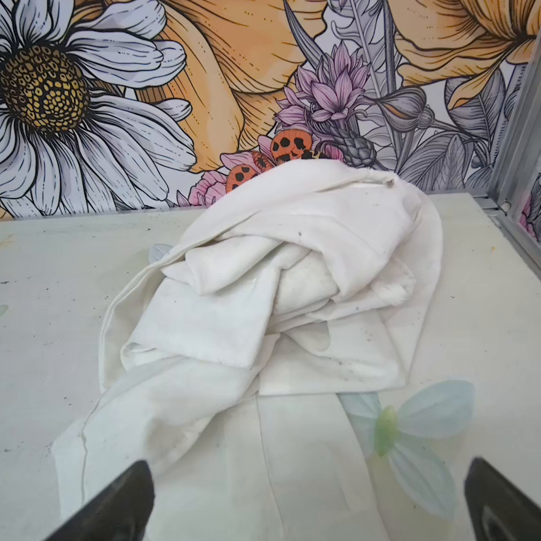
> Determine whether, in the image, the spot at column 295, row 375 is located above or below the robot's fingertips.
above
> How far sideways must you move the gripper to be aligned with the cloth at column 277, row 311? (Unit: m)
0.016 m left
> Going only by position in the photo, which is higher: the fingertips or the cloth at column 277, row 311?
the cloth at column 277, row 311
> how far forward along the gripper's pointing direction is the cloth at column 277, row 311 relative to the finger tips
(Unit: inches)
about 3.9 in
